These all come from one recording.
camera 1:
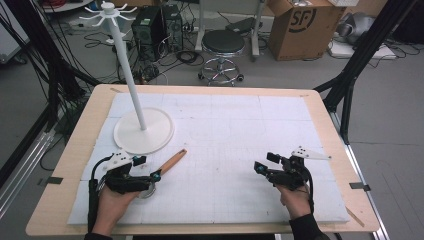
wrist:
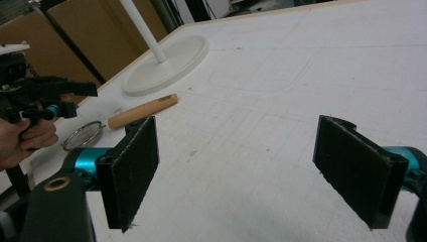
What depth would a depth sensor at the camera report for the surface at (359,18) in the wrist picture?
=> 11.8 inches.
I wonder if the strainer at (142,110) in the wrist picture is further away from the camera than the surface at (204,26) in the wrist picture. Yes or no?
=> No.
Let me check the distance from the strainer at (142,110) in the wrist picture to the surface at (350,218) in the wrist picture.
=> 11.5 inches.
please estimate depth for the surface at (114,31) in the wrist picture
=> 66.5 inches.
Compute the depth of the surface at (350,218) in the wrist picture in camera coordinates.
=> 5.4 inches.
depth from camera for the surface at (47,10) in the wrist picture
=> 56.2 inches.
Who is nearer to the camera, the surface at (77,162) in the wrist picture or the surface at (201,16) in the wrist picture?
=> The surface at (77,162) in the wrist picture.
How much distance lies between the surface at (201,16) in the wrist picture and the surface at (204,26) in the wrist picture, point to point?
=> 40.5 inches.
